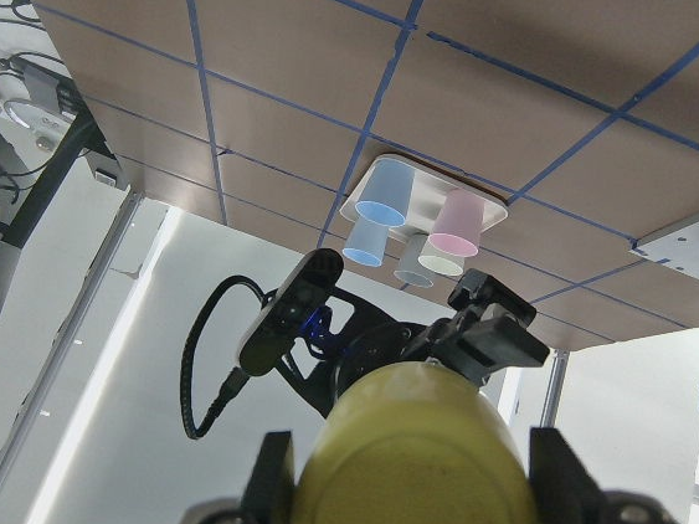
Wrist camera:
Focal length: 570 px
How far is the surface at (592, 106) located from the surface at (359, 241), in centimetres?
54.1 cm.

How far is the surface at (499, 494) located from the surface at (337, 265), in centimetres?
23.1 cm.

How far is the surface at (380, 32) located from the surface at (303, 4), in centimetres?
8.5 cm.

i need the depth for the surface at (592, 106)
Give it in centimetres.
59.2 cm.

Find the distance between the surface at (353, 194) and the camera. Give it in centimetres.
99.9 cm.

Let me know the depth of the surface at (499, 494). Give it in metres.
0.122 m.

